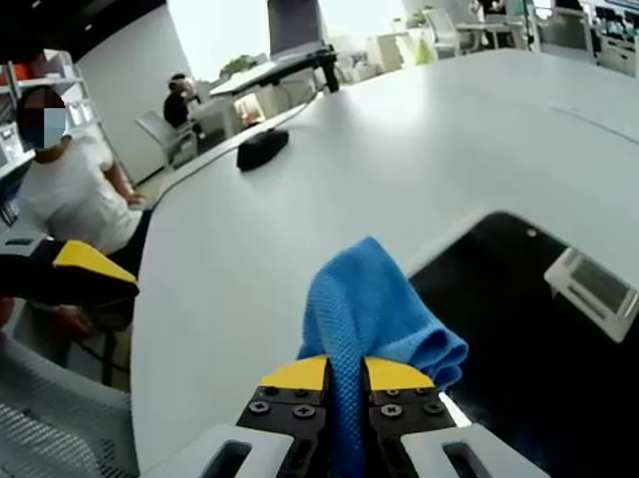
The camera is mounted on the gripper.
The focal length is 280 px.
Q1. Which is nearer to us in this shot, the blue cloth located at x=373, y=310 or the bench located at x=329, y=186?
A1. blue cloth

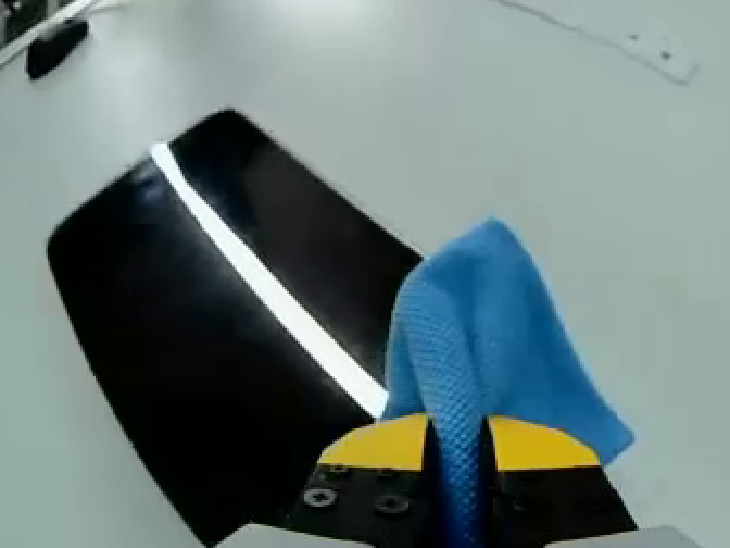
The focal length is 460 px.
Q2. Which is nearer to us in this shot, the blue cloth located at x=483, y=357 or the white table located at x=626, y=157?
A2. blue cloth

